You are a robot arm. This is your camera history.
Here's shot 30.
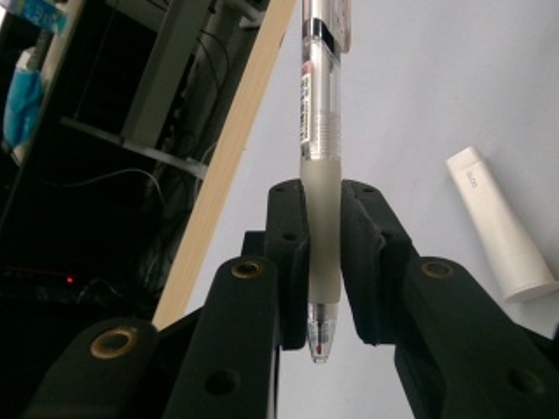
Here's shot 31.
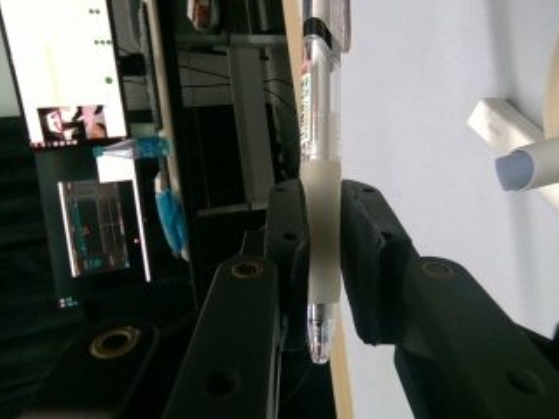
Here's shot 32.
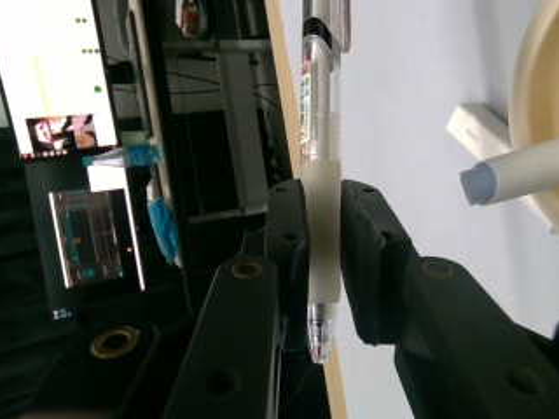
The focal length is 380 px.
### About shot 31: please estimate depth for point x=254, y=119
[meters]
~1.733 metres

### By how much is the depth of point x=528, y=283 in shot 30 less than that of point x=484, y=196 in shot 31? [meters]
0.076 metres

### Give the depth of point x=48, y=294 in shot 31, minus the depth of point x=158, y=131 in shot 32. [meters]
0.534 metres

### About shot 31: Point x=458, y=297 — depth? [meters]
~0.064 metres

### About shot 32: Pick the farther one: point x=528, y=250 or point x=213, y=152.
point x=213, y=152

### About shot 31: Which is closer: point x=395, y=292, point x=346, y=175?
point x=395, y=292

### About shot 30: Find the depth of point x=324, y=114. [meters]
~0.096 metres

